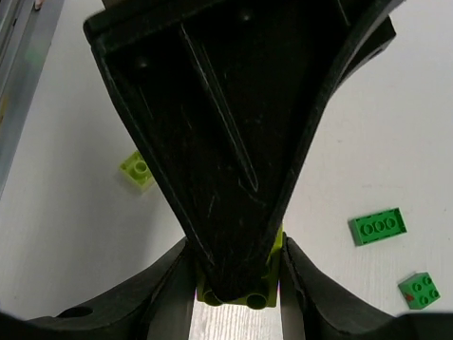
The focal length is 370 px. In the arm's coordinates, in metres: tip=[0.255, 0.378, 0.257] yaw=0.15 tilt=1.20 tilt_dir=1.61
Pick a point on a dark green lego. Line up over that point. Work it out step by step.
Dark green lego: at (419, 290)
Where the gripper would land: (238, 246)
Error right in the picture ≈ 0.265 m
Error up in the picture ≈ 0.006 m (as if seen from straight overhead; perspective puts the point's pixel below the landing spot)
Picture right, in the arm's axes = (cos(yaw), sin(yaw)) = (cos(0.15), sin(0.15)) = (0.989, 0.149)
Picture up, in the arm's axes = (-sin(yaw), cos(yaw)) = (-0.149, 0.989)
Move = error right × picture right + error up × picture up = 0.265 × (0.989, 0.149) + 0.006 × (-0.149, 0.989) = (0.261, 0.045) m
New position = tip + move = (0.255, 0.378) + (0.261, 0.045) = (0.516, 0.423) m
Length of the move = √(0.261² + 0.045²) = 0.265 m
Lined up before moving (within 0.02 m)? 0.265 ≥ 0.02, so no
